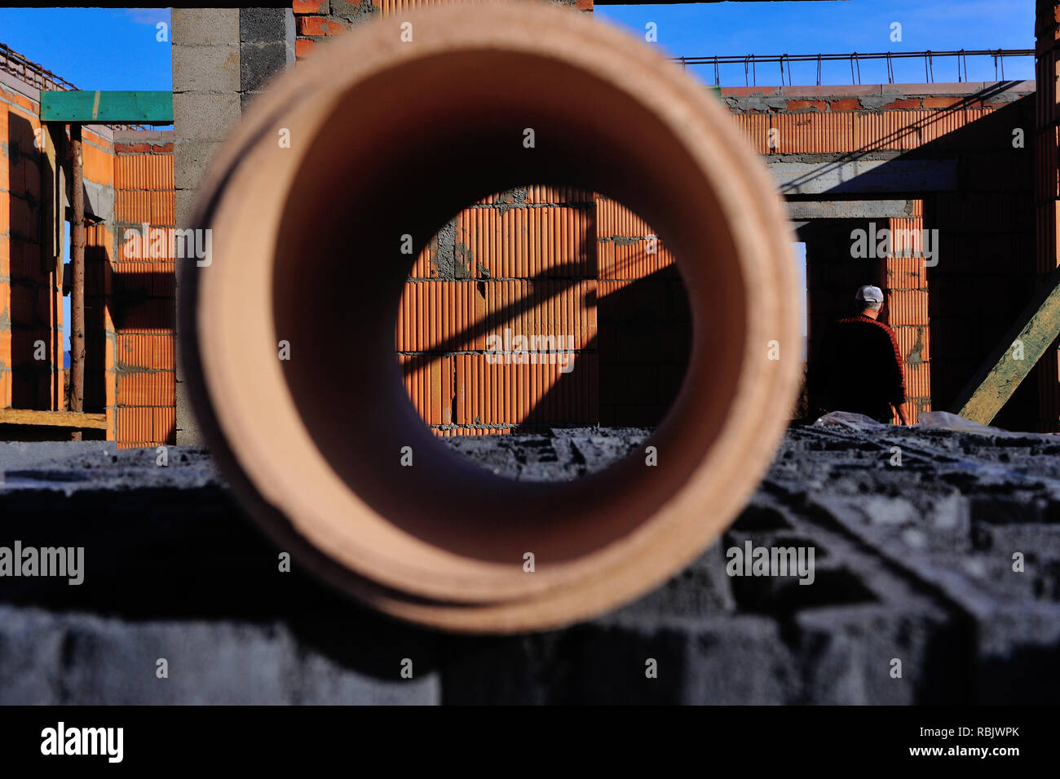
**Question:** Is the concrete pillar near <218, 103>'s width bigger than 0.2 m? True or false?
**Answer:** true

